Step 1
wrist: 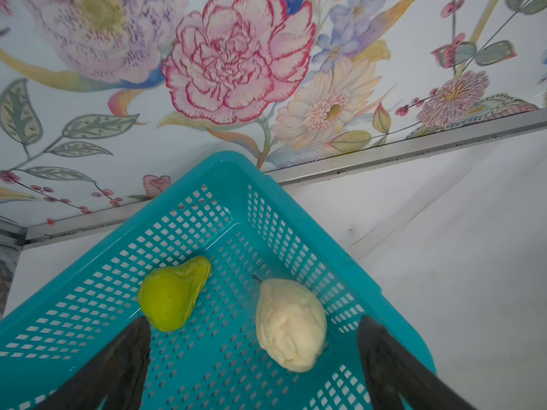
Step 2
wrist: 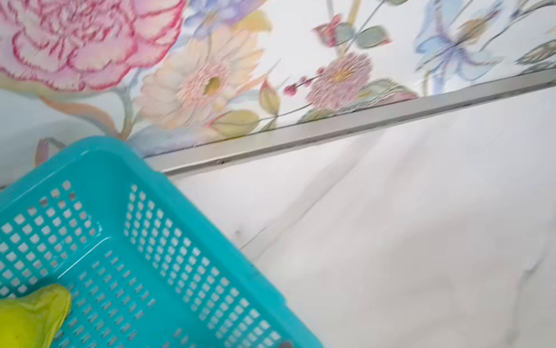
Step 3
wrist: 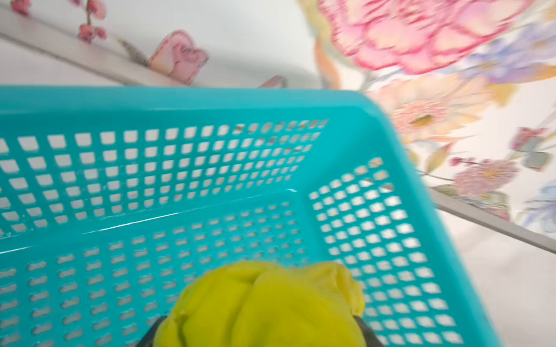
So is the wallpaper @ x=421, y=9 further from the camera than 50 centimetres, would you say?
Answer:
No.
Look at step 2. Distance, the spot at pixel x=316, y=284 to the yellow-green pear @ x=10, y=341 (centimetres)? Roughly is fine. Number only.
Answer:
28
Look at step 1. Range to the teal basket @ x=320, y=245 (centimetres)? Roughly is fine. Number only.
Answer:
20
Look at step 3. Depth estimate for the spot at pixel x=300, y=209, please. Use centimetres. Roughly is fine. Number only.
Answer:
27
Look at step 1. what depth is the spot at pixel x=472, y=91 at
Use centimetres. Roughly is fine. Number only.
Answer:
34
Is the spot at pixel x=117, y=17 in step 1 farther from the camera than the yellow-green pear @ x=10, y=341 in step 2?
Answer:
No.
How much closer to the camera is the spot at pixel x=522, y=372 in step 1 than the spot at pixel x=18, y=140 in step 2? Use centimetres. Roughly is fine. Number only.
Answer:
9
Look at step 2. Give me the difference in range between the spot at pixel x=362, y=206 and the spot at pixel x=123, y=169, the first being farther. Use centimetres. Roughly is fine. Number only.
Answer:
16
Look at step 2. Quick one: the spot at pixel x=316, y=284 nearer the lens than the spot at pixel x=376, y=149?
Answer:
Yes.
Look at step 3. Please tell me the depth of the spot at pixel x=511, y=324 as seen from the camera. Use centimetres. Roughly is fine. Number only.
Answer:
37
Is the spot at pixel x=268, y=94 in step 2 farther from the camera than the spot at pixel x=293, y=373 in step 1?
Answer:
Yes.
